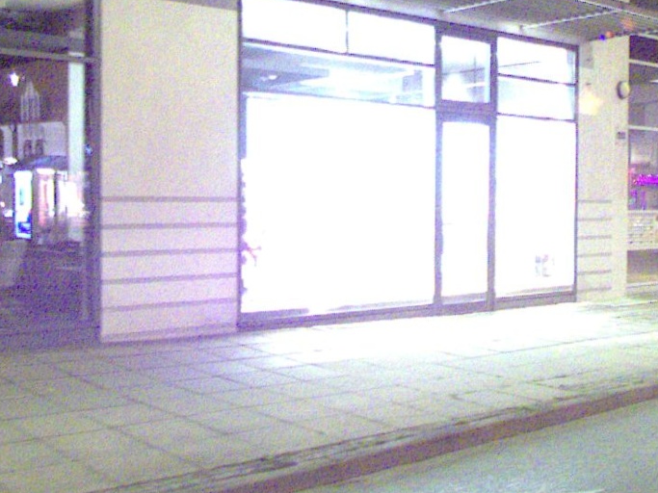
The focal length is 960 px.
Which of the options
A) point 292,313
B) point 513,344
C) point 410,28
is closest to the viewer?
point 513,344

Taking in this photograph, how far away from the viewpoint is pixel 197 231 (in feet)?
31.1

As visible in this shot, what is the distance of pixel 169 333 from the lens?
9.29 metres

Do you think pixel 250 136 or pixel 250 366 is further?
pixel 250 136

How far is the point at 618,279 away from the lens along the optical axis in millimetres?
14596

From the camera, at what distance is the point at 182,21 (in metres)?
9.30

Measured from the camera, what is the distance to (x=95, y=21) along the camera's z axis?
8.57 m

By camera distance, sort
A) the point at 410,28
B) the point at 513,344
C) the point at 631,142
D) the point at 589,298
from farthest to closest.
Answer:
the point at 631,142
the point at 589,298
the point at 410,28
the point at 513,344

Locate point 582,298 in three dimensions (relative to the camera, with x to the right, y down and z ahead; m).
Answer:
(3.57, 0.71, 13.86)

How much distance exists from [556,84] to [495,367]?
8043 millimetres

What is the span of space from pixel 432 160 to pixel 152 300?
424cm

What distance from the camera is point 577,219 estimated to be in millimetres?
13872

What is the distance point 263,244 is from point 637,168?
31.5ft

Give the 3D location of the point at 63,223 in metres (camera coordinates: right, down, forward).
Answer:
(-3.22, -0.27, 11.38)

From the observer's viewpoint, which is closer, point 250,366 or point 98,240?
point 250,366

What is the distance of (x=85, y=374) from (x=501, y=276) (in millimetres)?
7297

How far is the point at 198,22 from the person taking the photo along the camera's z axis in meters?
9.43

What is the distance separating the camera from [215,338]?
9214 millimetres

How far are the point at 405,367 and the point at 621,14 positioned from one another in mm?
6537

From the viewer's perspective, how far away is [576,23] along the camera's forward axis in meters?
13.0

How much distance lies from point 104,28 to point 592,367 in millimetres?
5275

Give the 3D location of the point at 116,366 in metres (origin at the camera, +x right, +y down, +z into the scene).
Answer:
(-1.74, 0.94, 7.69)

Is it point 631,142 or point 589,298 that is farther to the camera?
point 631,142
